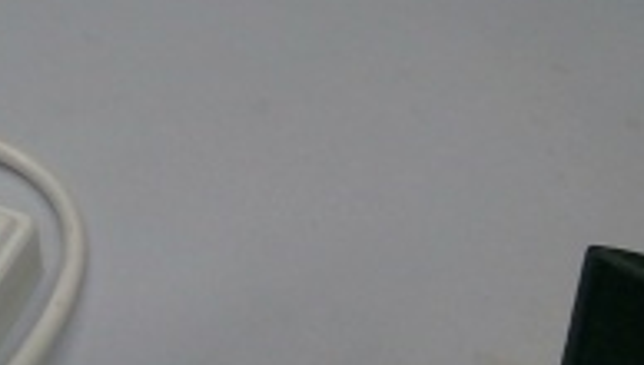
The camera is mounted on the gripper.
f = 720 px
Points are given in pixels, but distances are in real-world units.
Distance (the point at (492, 41), the point at (187, 101)) - 16 centimetres.
estimated depth of the point at (74, 296) - 20 centimetres.
the point at (622, 84)/the point at (187, 101) closer to camera - The point at (187, 101).
camera proximity the point at (174, 81) vs the point at (492, 41) - The point at (174, 81).
depth reading for the point at (187, 333) - 21 centimetres.
the point at (250, 247) observed depth - 24 centimetres.
